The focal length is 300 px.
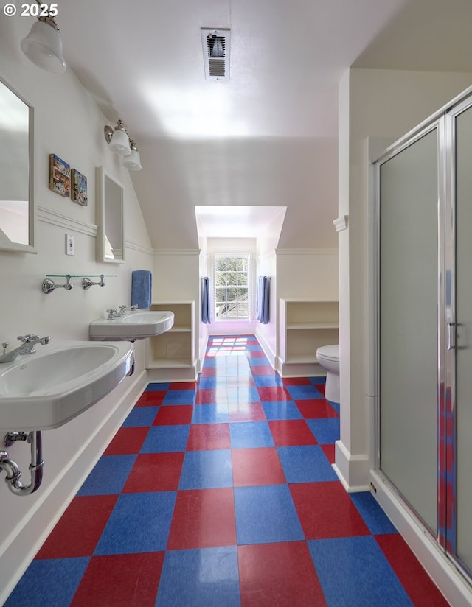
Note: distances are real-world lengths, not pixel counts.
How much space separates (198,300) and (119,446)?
73.4 inches

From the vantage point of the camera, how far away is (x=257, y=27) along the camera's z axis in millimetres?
1361

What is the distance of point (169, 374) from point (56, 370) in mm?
2134

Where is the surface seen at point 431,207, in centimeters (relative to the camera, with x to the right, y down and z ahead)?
(78, -39, 119)

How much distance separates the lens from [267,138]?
2406 mm

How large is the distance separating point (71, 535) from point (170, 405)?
4.49 ft

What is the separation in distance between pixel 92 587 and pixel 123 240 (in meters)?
2.06

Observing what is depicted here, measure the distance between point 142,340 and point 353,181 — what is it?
2.44 metres

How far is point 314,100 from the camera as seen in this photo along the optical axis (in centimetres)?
191

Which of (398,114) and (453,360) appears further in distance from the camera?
(398,114)

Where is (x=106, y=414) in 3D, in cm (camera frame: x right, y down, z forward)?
(-91, 78, 210)

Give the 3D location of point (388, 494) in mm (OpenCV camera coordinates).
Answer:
(738, 928, 1440)

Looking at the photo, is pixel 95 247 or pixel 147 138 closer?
pixel 95 247

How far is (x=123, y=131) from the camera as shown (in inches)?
79.7

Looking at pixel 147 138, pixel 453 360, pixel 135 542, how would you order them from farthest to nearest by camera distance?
pixel 147 138, pixel 135 542, pixel 453 360

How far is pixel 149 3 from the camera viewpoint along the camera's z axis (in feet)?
4.10

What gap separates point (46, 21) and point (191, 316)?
2.49 meters

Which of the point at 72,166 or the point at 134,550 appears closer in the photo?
the point at 134,550

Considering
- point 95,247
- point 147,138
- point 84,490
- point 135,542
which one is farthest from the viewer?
point 147,138

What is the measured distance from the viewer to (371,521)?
140 cm

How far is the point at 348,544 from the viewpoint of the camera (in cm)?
127

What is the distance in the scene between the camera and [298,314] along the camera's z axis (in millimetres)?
3789

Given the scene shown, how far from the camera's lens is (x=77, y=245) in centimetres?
172
